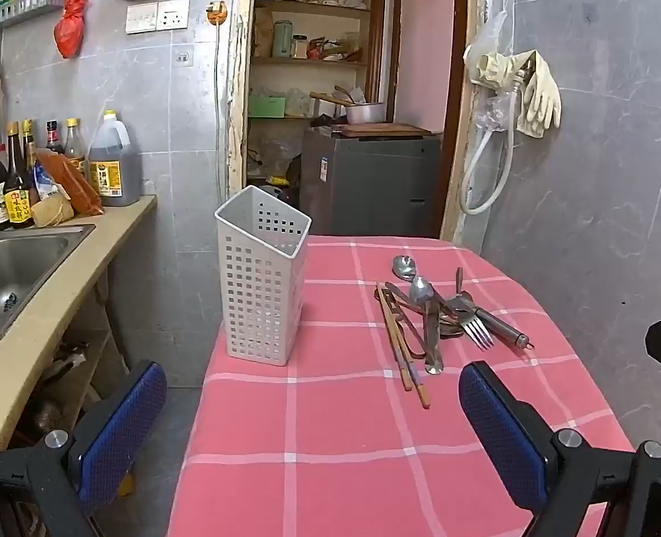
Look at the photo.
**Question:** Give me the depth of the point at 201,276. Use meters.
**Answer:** 1.032m

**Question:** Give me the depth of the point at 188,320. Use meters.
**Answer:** 1.091m

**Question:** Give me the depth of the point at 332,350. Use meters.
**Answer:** 0.415m

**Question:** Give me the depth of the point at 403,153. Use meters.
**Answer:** 1.383m

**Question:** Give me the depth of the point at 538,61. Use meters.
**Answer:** 0.700m

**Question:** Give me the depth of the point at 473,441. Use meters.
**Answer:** 0.289m

